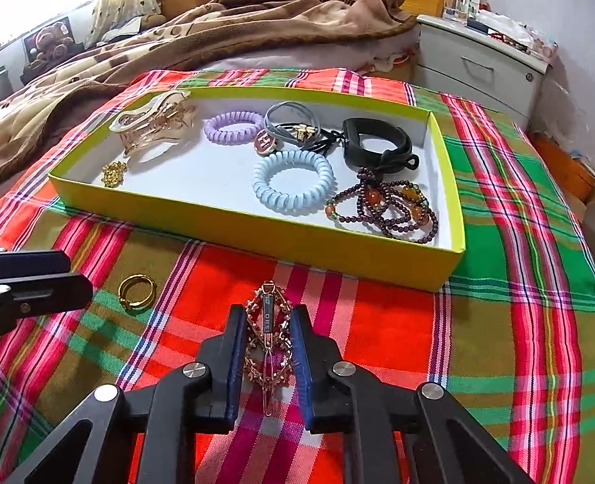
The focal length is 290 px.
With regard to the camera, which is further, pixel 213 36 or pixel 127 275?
pixel 213 36

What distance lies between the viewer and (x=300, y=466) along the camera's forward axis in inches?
3.50

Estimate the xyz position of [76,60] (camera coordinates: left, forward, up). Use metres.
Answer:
(1.079, 0.922, 0.930)

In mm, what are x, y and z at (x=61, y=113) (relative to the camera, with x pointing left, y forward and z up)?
(424, 359, 240)

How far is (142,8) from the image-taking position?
5.143ft

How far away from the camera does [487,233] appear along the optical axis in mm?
163

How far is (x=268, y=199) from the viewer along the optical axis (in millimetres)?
173

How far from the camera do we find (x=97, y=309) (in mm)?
128

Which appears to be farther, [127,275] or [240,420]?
[127,275]

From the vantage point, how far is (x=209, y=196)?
0.180m

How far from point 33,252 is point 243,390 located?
14.2cm

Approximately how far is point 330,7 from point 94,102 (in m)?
0.885

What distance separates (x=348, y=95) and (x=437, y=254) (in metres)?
0.162

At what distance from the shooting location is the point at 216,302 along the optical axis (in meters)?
0.134

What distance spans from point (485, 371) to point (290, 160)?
177 mm

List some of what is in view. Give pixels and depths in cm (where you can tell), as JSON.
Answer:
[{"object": "sparkly hair clip", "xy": [268, 335], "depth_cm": 12.3}, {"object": "ring", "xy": [137, 291]}, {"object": "yellow tray", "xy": [268, 236], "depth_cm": 13.6}, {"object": "plaid cloth", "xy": [386, 335], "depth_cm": 12.5}]

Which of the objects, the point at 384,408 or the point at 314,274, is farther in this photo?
the point at 314,274

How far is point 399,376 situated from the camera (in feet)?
0.370
